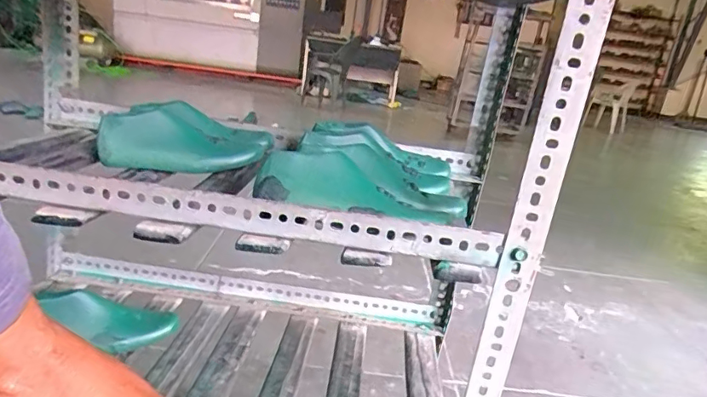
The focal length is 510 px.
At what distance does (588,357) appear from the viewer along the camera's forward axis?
1694 mm

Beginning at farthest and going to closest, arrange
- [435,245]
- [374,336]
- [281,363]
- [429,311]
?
[374,336] > [429,311] > [281,363] > [435,245]

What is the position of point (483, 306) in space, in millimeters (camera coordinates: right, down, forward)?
(502, 417, 1967)

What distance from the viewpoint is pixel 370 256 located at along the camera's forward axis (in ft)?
1.798

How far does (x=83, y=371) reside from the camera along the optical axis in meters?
0.344

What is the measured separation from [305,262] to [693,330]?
1.535 metres

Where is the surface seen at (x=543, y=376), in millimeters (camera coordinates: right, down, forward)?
(581, 548, 1560)

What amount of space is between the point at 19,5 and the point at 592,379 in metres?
1.741

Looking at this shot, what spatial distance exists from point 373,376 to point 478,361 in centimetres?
95.2

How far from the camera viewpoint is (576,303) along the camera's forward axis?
2.053m

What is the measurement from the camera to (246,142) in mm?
785

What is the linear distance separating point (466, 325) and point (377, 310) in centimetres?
92.5

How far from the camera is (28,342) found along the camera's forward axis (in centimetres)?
32.7

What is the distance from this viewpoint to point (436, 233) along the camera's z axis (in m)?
0.527

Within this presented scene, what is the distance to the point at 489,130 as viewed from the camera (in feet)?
2.891

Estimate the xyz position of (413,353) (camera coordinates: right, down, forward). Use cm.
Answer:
(10.6, 27.4, 89.6)

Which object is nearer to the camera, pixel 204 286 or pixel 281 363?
pixel 281 363

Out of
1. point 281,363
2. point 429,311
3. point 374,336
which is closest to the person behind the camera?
point 281,363

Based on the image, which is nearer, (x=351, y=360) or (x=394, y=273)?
(x=351, y=360)

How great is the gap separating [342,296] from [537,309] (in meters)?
1.238

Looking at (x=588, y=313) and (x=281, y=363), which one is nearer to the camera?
(x=281, y=363)

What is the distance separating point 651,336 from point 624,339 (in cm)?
13.5

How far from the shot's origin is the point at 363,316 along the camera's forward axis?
0.983 meters
